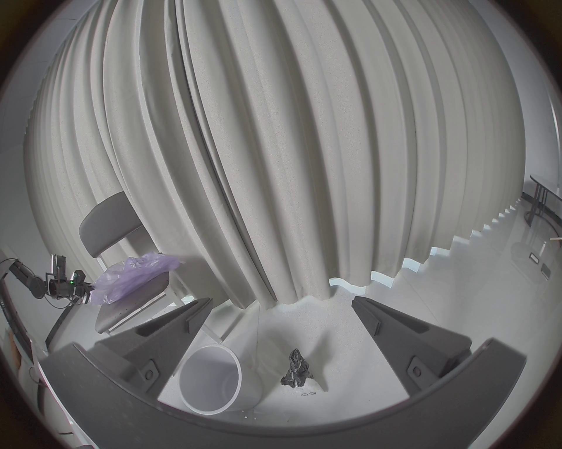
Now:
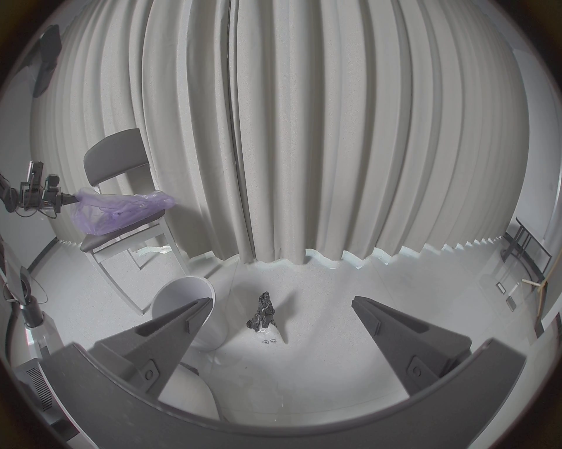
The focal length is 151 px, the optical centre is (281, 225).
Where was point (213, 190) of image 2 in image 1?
[215, 244]
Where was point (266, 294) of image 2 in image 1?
[296, 351]
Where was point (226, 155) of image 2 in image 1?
[217, 207]
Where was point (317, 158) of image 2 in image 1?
[321, 183]
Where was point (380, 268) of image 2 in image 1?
[413, 281]
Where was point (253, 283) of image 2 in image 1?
[280, 330]
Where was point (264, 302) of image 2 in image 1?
[295, 361]
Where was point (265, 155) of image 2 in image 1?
[260, 196]
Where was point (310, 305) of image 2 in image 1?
[346, 344]
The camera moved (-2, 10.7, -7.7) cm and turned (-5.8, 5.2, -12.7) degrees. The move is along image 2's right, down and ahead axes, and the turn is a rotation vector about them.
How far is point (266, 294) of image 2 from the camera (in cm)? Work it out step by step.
In image 1: (296, 351)
Lens distortion: too large to triangulate
Depth by eye: about 49.7 cm
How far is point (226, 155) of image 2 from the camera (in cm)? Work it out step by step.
In image 1: (217, 207)
Lens distortion: too large to triangulate
Depth by eye: about 50.2 cm
